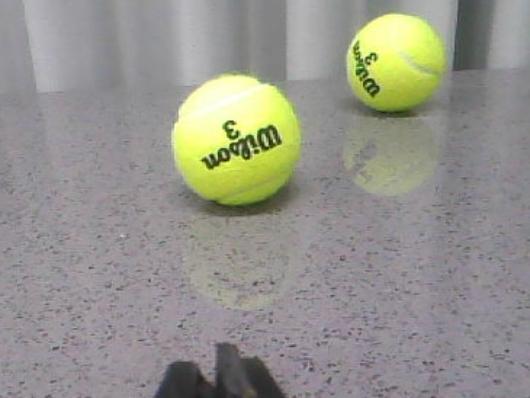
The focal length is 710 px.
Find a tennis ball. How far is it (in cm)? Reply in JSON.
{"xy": [237, 131], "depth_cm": 33.2}
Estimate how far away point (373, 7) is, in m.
0.59
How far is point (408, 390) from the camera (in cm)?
23.2
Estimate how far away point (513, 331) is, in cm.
25.8
